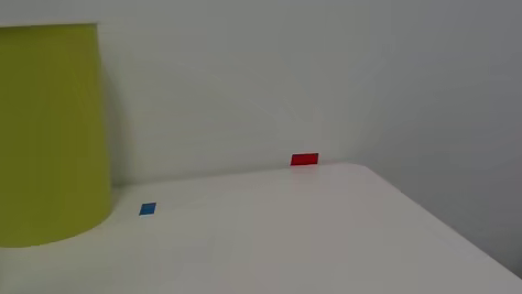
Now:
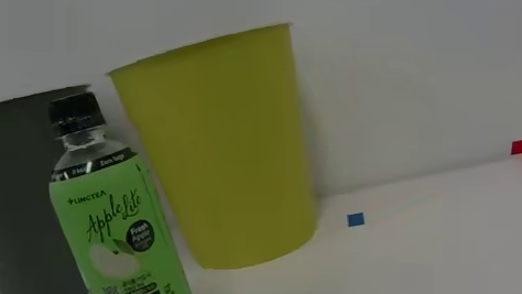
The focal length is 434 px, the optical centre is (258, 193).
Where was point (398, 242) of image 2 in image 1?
[175, 232]
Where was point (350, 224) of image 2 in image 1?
[141, 212]
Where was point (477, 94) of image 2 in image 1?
[268, 113]
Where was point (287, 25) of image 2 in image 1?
[95, 25]
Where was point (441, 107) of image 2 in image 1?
[239, 119]
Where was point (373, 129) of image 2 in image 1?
[180, 129]
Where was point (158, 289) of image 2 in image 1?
out of view
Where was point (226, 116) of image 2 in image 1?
[21, 101]
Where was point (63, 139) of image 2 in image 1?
out of view
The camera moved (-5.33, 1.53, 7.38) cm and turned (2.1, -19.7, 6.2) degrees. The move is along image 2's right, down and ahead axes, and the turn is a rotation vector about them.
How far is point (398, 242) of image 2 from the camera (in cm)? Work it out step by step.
Same point in image 1: (175, 232)
Lens distortion: small
Without the rotation = (175, 232) rotated by (-2.1, 19.7, -6.2) degrees = (331, 249)
Disparity in x = 331 − 398 = -67 px
Pixels from centre = 331 − 258 = 73 px
Depth = (focal length × move right − pixels from centre × move ahead) ÷ disparity = (434 × (-5.33) − 73 × 7.38) ÷ (-67) = (-2313.22 − 538.74) ÷ (-67) = -2851.96 ÷ (-67) = 42.6 cm
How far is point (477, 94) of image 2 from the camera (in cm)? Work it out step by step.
Same point in image 1: (268, 113)
Lens distortion: small
Without the rotation = (268, 113) rotated by (-2.1, 19.7, -6.2) degrees = (415, 116)
Disparity in x = 415 − 477 = -62 px
Pixels from centre = 415 − 258 = 157 px
Depth = (focal length × move right − pixels from centre × move ahead) ÷ disparity = (434 × (-5.33) − 157 × 7.38) ÷ (-62) = (-2313.22 − 1158.66) ÷ (-62) = -3471.88 ÷ (-62) = 56.0 cm
